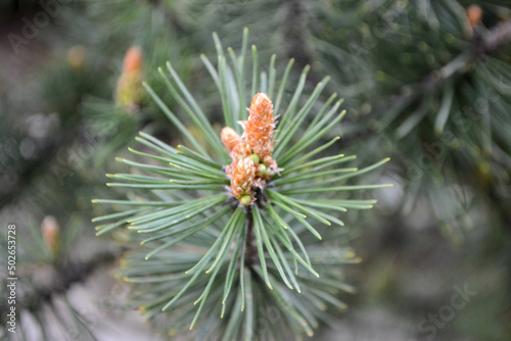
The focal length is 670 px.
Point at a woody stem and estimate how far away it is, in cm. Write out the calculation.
Pixel: (249, 240)
Edge pixels: (249, 207), (249, 266)
Apparent size = 266 − 207 = 59 px
Physical size ≈ 2.1 cm
Distance = focal length × physical size ÷ apparent size = 670 × 2.1 ÷ 59 = 23.8 cm
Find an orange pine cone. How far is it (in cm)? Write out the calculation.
Pixel: (260, 126)
Edge pixels: (261, 93), (261, 157)
Apparent size = 157 − 93 = 64 px
Physical size ≈ 2.0 cm
Distance = focal length × physical size ÷ apparent size = 670 × 2.0 ÷ 64 = 20.9 cm
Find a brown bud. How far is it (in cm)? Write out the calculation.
Pixel: (50, 233)
Edge pixels: (48, 215), (53, 254)
Apparent size = √((53 − 48)² + (254 − 215)²) = 39 px
Physical size ≈ 1.7 cm
Distance = focal length × physical size ÷ apparent size = 670 × 1.7 ÷ 39 = 29.2 cm
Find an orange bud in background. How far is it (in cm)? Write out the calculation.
Pixel: (131, 81)
Edge pixels: (128, 111), (135, 46)
Apparent size = √((135 − 128)² + (111 − 46)²) = 65 px
Physical size ≈ 2.7 cm
Distance = focal length × physical size ÷ apparent size = 670 × 2.7 ÷ 65 = 27.8 cm
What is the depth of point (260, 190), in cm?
21.4
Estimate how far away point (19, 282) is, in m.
0.278
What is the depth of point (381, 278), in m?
0.375
